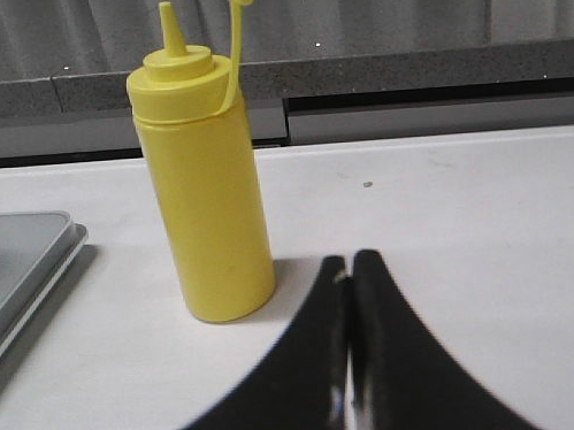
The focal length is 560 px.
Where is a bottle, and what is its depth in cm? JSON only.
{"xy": [189, 110], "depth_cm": 30.8}
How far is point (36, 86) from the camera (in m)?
0.566
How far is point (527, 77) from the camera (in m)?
0.564
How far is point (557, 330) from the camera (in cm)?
34.5
